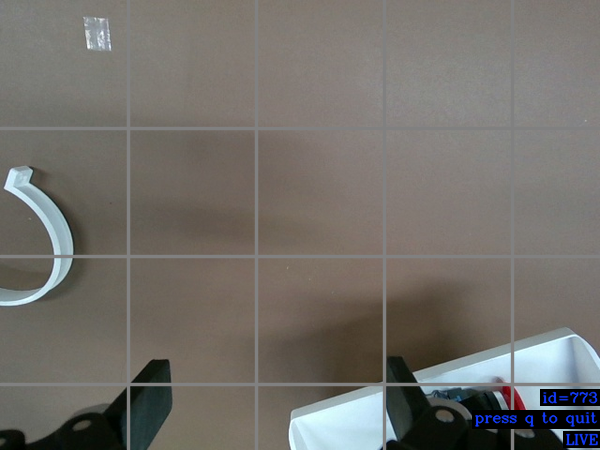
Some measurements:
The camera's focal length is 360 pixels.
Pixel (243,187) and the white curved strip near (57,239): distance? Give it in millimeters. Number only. 217
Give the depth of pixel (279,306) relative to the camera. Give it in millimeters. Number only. 451
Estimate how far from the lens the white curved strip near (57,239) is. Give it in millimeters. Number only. 404
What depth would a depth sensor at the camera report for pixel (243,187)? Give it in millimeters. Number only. 405
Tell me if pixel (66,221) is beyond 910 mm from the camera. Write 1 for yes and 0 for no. 0
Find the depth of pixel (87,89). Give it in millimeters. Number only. 376
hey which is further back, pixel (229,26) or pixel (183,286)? pixel (183,286)
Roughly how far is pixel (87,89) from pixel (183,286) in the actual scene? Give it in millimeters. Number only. 240
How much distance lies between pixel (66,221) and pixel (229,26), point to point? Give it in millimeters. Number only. 287
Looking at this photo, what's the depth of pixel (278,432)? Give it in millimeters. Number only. 514
